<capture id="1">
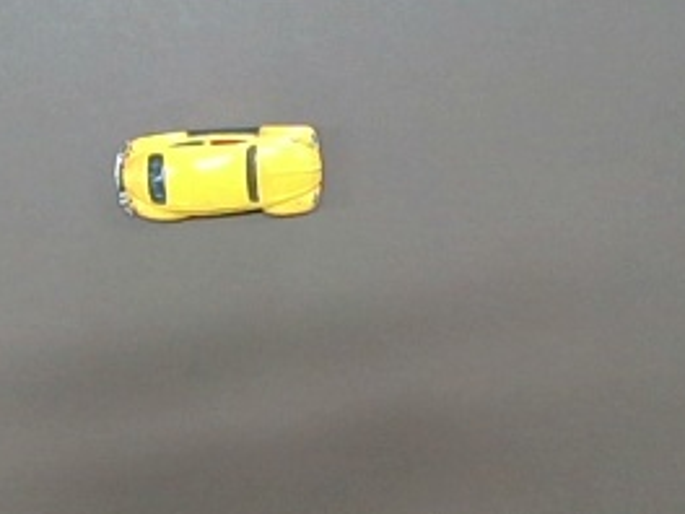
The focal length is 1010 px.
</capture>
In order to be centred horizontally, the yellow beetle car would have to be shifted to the right.
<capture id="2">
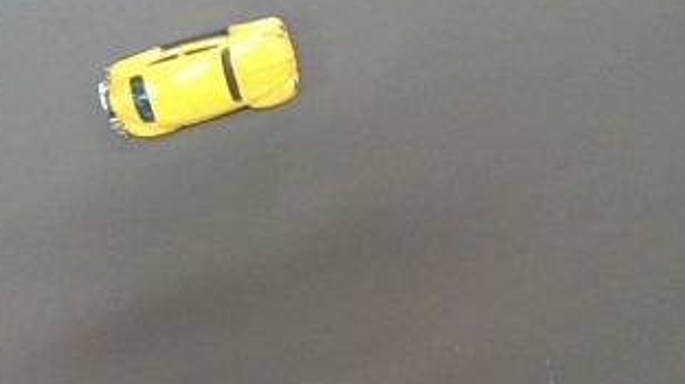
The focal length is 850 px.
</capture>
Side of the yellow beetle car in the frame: left.
